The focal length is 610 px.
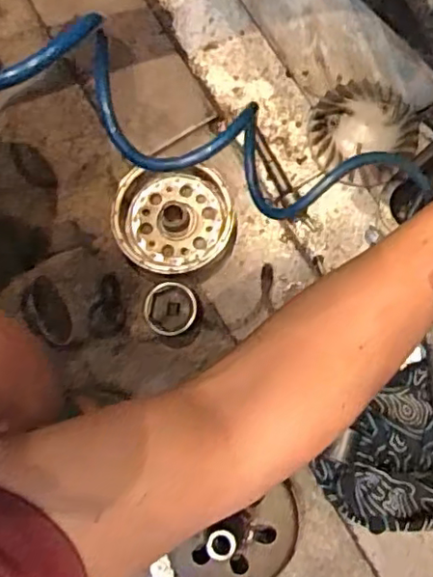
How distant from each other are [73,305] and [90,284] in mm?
28

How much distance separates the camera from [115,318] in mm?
660

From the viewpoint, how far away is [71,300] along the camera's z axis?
66.8cm

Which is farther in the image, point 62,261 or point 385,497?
point 62,261

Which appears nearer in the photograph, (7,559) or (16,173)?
(7,559)

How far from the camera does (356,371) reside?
321 millimetres

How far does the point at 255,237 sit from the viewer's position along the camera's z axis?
0.653m

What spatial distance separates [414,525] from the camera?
1.850 ft

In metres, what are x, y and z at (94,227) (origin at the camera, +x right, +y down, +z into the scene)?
(-0.132, -0.068, 0.672)

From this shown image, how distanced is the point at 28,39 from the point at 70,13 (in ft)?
0.188

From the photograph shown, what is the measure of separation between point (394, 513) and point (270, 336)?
310 millimetres

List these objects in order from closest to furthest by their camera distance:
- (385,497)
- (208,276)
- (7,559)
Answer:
1. (7,559)
2. (385,497)
3. (208,276)

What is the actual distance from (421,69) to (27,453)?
604 mm

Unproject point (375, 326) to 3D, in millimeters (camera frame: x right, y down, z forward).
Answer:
(88, 21, 332)

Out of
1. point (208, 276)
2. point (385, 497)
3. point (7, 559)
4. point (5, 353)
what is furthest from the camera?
point (208, 276)

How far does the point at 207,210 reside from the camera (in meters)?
0.656

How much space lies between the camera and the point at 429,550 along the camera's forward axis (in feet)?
1.983

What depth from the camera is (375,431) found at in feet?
1.970

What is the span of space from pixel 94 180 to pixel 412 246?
1.382ft

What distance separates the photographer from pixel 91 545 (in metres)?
0.260

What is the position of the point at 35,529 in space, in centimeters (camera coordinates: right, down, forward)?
(-6.7, 9.0, 24.3)

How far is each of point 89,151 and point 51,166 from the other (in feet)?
0.148

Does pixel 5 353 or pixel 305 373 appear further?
pixel 305 373
